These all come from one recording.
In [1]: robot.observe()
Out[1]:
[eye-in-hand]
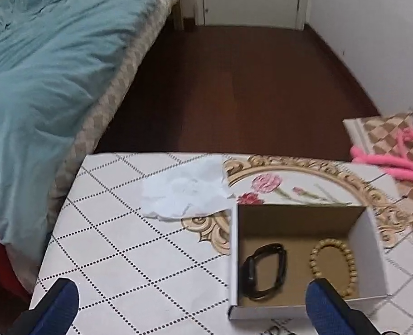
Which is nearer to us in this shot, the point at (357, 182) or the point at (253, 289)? The point at (253, 289)
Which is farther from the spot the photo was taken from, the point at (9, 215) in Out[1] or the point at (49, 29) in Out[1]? The point at (49, 29) in Out[1]
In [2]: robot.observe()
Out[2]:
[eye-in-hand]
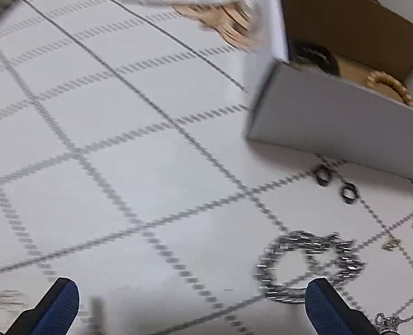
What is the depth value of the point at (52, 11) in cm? 21.8 cm
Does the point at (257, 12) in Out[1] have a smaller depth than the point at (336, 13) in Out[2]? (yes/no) No
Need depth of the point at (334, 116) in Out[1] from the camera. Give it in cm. 129.9 cm
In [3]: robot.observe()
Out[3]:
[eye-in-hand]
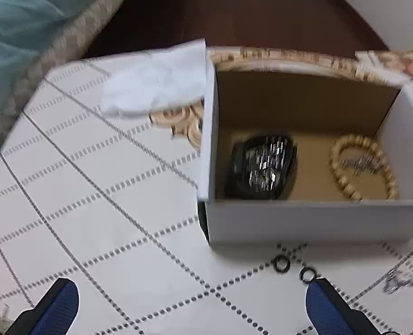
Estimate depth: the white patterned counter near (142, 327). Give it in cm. 16.9 cm
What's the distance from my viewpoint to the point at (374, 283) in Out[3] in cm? 17.6 cm
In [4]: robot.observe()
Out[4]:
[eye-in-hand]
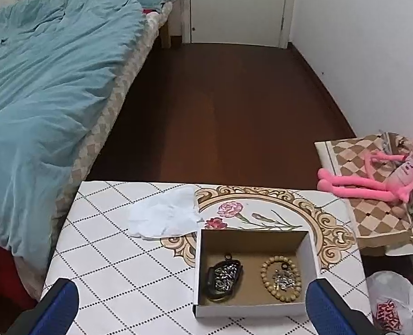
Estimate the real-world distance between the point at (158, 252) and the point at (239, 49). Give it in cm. 218.9 cm
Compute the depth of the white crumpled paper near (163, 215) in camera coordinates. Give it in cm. 49.7 cm
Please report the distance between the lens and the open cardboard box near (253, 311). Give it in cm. 34.5 cm
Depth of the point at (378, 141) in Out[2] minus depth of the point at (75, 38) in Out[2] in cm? -5.1 cm
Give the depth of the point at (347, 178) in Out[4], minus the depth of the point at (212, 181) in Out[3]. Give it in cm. 71.9 cm
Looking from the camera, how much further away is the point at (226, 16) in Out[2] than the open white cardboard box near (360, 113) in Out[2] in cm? 9.9 cm
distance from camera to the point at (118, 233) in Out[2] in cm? 14.2 cm
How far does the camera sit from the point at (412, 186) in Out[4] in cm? 72.5 cm
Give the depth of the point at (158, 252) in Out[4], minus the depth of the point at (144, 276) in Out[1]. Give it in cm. 13.0 cm
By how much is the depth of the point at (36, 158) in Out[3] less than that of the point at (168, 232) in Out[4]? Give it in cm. 21.1 cm
